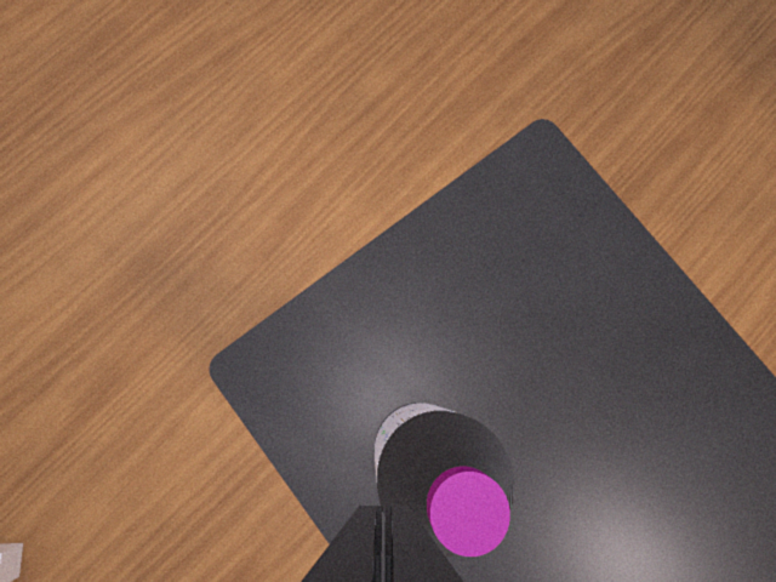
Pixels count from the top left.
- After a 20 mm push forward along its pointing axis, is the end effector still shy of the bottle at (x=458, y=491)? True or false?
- true
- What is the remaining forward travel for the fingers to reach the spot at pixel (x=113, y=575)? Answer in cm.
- roughly 20.7 cm
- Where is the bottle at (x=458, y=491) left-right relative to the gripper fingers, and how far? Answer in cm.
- right by 2.8 cm
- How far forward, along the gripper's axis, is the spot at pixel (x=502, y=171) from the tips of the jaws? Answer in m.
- roughly 0.273 m
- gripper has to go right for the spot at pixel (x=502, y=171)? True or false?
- true
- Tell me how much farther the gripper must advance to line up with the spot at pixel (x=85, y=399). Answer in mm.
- roughly 228 mm
